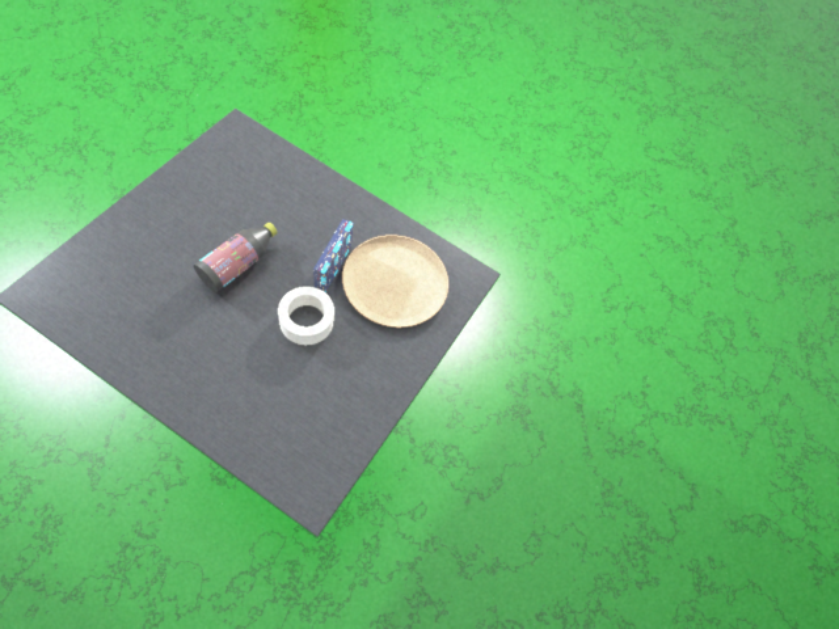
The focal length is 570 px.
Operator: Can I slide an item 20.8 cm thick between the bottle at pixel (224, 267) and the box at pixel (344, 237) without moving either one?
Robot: No
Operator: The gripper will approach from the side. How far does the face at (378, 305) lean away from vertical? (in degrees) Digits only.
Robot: 89
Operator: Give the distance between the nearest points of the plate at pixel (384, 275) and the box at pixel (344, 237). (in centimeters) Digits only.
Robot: 1.0
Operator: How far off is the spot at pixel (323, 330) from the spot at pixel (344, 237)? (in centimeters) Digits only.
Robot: 20.4
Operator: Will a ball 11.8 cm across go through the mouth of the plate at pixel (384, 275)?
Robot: Yes
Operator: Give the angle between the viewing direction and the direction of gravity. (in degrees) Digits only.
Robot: 29
